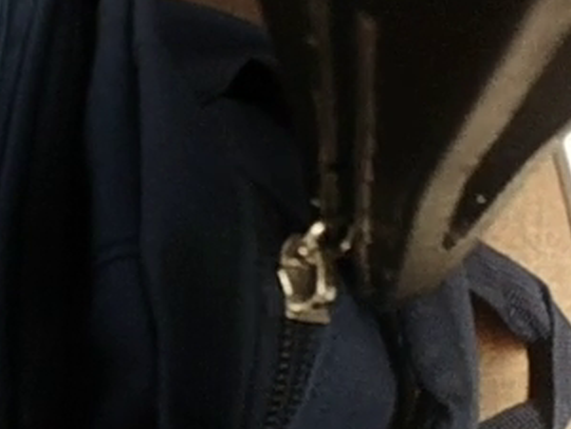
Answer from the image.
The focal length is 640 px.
Of point (515, 253) and point (38, 167), the one with the larger depth is point (515, 253).
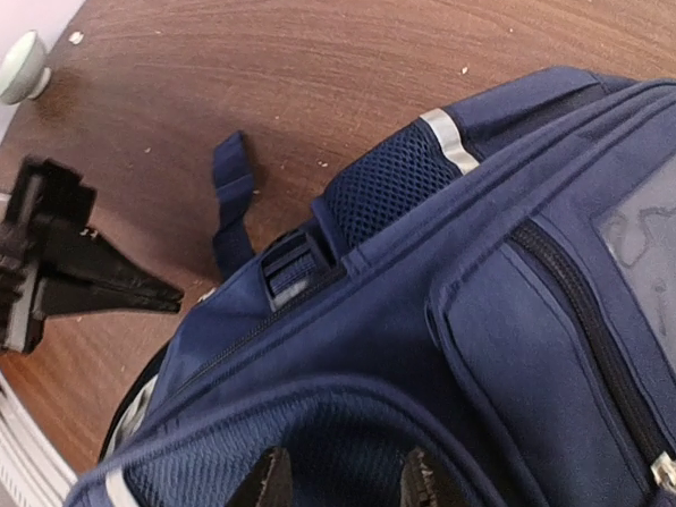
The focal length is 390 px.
Of point (563, 31) and point (415, 3), the one with the larger depth is point (415, 3).
